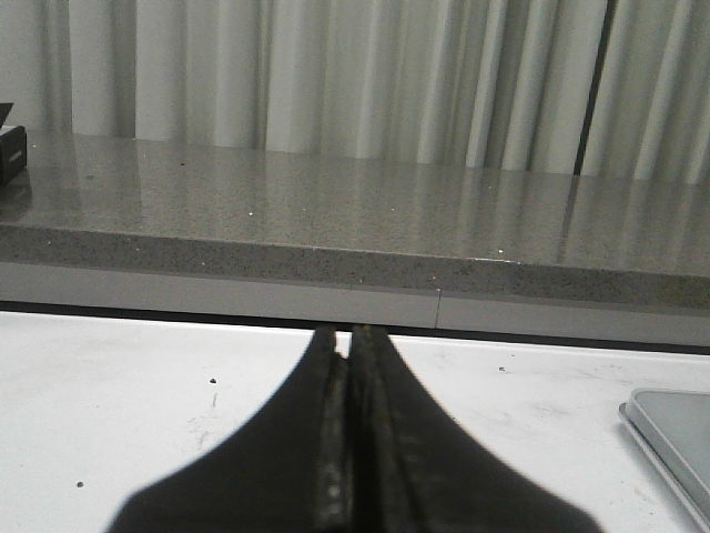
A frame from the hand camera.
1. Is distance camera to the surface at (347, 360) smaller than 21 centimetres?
Yes.
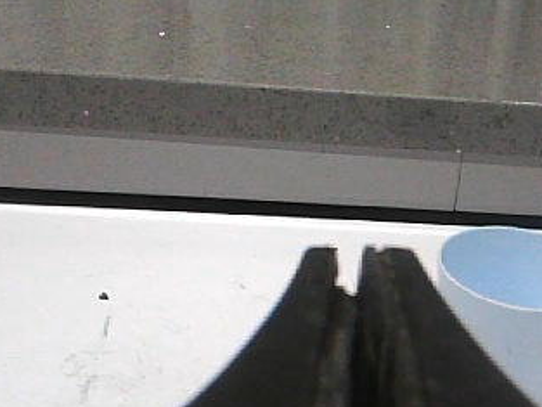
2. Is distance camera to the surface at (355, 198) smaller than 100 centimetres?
Yes.
